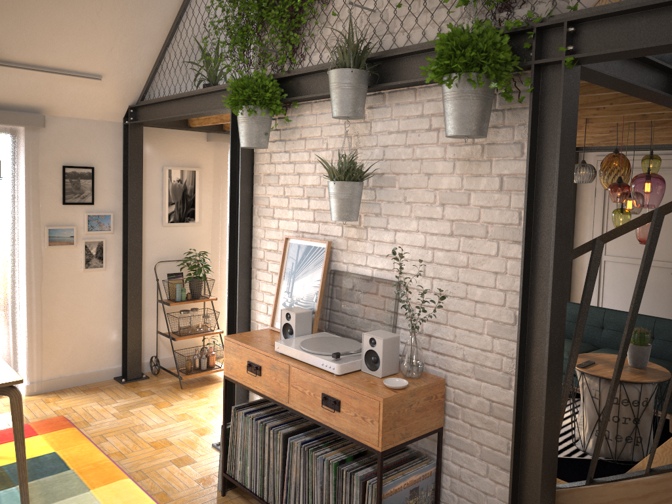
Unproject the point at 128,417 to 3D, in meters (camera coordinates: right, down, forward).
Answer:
(-1.62, 1.48, 4.53)

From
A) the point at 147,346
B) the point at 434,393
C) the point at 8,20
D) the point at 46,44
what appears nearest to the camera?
the point at 434,393

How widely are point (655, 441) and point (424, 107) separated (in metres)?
1.72

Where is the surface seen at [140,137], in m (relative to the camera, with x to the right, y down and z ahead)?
(-1.77, -0.81, 5.25)

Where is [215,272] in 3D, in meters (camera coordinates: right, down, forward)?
(-1.24, 0.46, 6.00)

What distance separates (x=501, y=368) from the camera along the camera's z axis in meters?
2.54

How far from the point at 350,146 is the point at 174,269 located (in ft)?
11.0

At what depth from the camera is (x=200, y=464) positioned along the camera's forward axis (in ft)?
12.5

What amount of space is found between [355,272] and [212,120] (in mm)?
2699

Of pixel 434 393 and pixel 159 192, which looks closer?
pixel 434 393

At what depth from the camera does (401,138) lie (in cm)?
293

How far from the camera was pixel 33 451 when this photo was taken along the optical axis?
3886 millimetres

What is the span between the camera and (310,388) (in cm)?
279

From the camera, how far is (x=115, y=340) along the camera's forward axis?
5.41 meters

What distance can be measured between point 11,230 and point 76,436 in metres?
1.78

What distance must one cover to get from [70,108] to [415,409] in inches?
155

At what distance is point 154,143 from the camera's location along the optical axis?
5.52m

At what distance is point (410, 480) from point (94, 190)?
383 centimetres

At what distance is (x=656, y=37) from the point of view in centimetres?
201

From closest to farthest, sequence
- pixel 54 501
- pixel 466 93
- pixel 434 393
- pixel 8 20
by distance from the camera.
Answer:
pixel 466 93, pixel 434 393, pixel 54 501, pixel 8 20

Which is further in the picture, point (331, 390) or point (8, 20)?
point (8, 20)

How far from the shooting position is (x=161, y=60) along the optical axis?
15.9 feet

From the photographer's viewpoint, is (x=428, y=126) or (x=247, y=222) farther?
(x=247, y=222)
